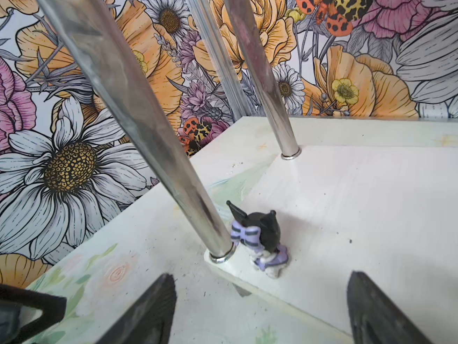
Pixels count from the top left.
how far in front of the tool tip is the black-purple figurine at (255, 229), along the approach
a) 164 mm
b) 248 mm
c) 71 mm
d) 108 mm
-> c)
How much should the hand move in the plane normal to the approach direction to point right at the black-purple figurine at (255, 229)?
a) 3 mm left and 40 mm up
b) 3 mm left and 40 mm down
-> b)
